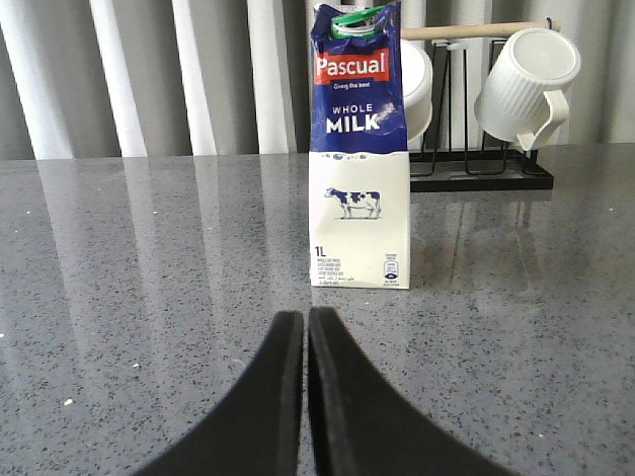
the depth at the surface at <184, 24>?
27.6in

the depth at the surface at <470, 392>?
10.9in

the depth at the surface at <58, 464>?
9.8in

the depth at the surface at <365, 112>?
12.7in

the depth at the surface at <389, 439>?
2.6in

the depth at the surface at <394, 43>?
12.2in

